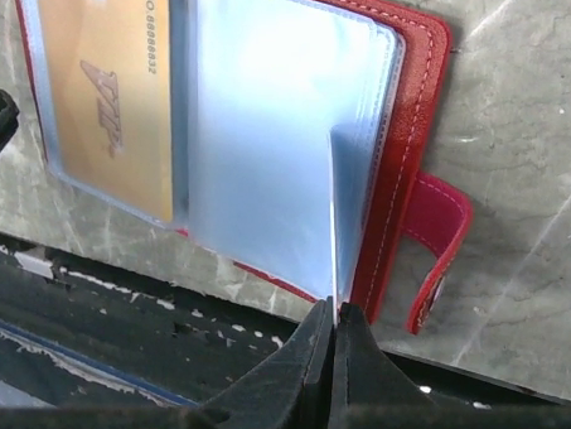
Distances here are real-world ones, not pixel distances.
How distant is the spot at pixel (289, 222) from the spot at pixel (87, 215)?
about 119 millimeters

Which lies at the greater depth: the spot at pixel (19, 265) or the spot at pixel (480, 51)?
the spot at pixel (19, 265)

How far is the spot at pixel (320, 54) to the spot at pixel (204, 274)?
about 115 millimeters

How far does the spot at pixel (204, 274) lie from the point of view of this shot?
about 230 millimeters

